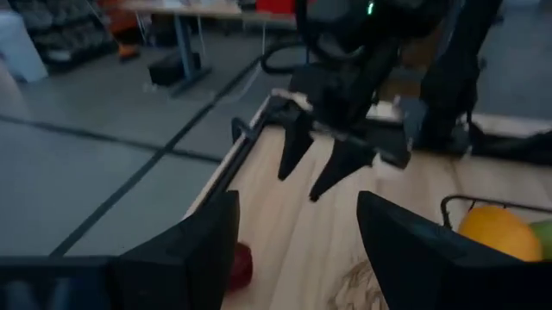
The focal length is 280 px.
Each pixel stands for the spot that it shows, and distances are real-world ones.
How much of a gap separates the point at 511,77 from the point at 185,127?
3260 mm

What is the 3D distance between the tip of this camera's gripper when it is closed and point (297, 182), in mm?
388

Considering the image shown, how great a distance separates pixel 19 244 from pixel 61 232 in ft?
0.58

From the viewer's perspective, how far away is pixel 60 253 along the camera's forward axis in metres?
1.33

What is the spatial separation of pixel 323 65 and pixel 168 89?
9.257 ft

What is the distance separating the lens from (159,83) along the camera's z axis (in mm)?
2833

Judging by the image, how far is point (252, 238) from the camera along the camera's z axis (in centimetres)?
40.6

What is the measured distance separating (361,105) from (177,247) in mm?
269

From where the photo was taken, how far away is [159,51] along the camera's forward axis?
368.3 cm

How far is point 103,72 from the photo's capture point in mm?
3178

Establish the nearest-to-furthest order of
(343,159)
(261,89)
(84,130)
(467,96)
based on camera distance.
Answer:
(343,159), (467,96), (84,130), (261,89)

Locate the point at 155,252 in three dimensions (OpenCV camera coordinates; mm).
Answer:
(-27, 21, 60)

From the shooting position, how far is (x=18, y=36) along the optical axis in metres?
2.79

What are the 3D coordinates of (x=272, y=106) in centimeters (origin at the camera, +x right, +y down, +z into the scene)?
(-1.4, -12.4, 67.5)

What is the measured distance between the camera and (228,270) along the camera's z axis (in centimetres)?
9.0

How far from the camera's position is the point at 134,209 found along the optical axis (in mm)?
1541

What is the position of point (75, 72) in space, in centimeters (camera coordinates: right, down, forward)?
(-233.6, -98.0, 318.7)

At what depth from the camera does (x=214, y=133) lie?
2.15 meters

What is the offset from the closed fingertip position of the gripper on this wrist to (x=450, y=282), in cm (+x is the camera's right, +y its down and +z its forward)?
(2.7, 0.8, -5.1)

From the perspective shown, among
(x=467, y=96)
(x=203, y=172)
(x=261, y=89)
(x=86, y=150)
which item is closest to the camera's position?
(x=467, y=96)

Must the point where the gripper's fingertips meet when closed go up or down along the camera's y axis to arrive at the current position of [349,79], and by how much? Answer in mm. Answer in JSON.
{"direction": "up", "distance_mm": 93}

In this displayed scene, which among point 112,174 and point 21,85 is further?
point 21,85

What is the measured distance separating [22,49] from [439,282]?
402.2 cm

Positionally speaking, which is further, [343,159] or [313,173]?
[313,173]

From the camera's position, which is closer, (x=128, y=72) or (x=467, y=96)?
(x=467, y=96)

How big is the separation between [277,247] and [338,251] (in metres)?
0.09

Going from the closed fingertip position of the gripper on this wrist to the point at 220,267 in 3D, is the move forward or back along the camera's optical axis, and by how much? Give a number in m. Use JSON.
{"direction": "back", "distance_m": 0.029}
